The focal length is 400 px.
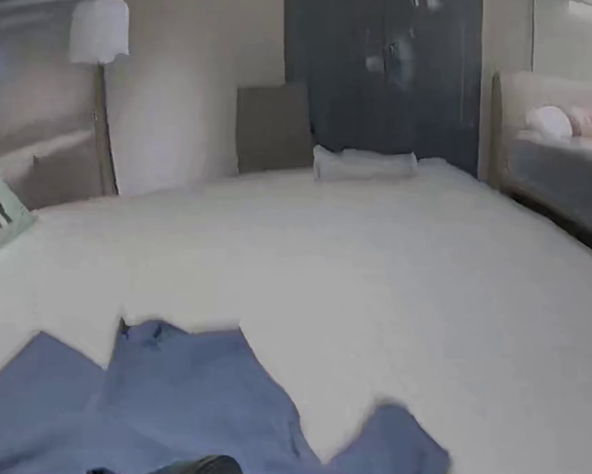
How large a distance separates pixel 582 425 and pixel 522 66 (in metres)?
3.142

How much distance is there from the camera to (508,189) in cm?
260.1

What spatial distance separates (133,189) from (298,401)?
294.1 centimetres

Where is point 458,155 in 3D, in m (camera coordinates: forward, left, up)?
(2.867, -1.219, 0.655)

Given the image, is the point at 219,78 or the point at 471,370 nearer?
the point at 471,370

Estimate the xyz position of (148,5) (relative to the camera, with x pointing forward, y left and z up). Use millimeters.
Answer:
(2590, 1207, 1632)

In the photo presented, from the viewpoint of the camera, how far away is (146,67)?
2.717m

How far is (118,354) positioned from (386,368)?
1.020 ft

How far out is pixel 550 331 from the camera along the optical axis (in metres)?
0.366

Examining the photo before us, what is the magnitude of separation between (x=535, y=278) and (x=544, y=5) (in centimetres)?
307.5

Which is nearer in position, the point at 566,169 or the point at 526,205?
the point at 566,169

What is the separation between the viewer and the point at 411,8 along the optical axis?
2529 millimetres

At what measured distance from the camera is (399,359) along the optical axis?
14.77 inches

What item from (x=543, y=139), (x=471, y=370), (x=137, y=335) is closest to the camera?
(x=471, y=370)

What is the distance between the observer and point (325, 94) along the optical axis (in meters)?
2.782

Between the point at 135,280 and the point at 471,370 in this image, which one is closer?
the point at 471,370

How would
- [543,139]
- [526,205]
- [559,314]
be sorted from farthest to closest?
[526,205] > [543,139] > [559,314]

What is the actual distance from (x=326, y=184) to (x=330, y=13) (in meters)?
2.049

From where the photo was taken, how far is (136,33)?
2648 mm

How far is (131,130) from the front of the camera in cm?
284.0

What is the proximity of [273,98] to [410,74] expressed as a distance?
1.254 m

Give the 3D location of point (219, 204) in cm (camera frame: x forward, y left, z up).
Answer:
(105.8, 20.3, 8.5)

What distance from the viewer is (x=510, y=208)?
79.3cm
